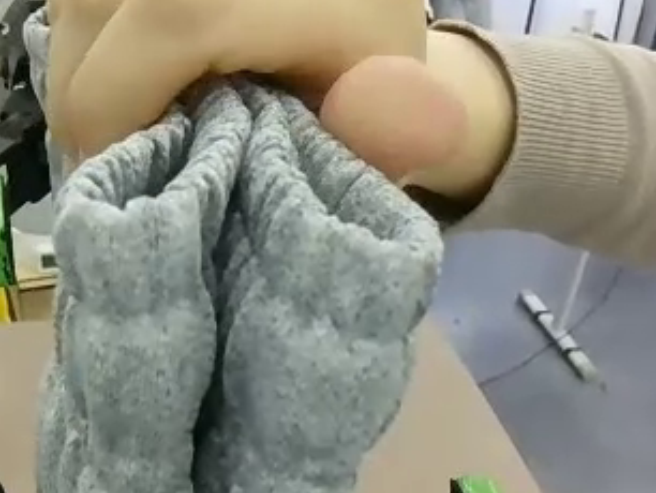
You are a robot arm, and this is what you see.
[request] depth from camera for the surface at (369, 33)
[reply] It's about 16 centimetres away.
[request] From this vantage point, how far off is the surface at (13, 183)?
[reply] I'd say 26 centimetres.
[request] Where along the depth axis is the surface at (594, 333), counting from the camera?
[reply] That's 270 centimetres.
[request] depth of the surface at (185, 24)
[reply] The camera is 14 centimetres from the surface at (185, 24).
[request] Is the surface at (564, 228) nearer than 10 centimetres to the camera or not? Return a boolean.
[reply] False
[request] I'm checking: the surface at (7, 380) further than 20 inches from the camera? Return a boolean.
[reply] True
